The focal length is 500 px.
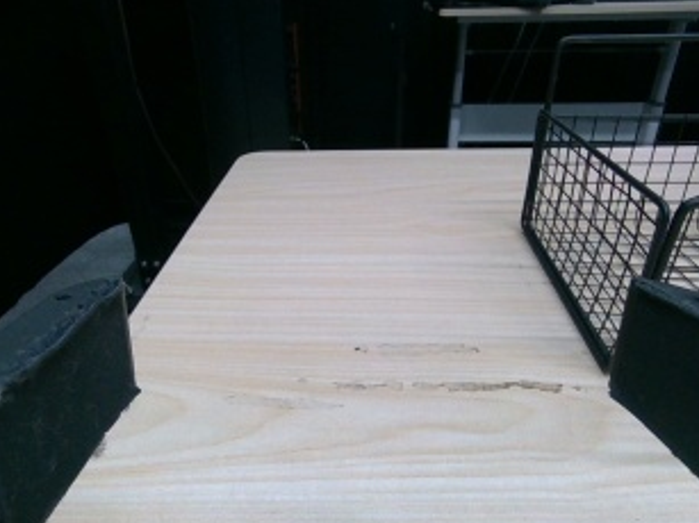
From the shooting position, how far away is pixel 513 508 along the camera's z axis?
0.540 ft

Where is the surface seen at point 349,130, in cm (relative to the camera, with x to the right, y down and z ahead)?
(-0.1, -50.3, 190.0)

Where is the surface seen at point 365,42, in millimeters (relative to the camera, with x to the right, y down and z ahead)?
(56, -778, 1747)

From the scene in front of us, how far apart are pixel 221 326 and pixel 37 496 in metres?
0.193

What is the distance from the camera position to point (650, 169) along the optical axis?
1.441ft

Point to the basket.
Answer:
[584,226]

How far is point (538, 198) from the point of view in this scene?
14.81 inches

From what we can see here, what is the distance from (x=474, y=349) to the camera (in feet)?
0.768

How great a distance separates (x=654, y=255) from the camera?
0.609 feet

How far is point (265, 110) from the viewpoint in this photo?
141.7 cm

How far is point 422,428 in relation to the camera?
194 mm

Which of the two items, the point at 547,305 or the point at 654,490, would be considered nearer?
the point at 654,490

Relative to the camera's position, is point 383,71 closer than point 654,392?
No

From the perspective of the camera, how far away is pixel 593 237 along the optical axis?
0.327 meters

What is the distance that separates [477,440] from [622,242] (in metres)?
0.203

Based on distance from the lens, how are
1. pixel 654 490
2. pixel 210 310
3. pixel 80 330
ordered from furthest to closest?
pixel 210 310
pixel 654 490
pixel 80 330

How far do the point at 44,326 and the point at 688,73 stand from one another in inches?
85.67

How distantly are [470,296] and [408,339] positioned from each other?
0.171 feet
